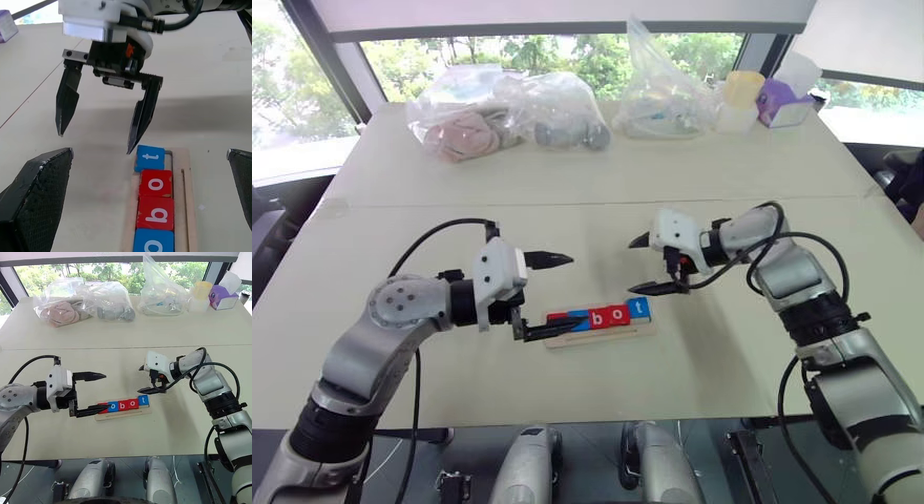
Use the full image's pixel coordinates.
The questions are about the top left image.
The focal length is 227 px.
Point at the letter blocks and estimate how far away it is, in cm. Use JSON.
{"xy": [155, 204], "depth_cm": 20.5}
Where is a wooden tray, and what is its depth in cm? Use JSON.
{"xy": [189, 190], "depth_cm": 21.5}
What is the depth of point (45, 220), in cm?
7.1
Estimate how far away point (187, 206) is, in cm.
20.3
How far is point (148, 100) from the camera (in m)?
0.222
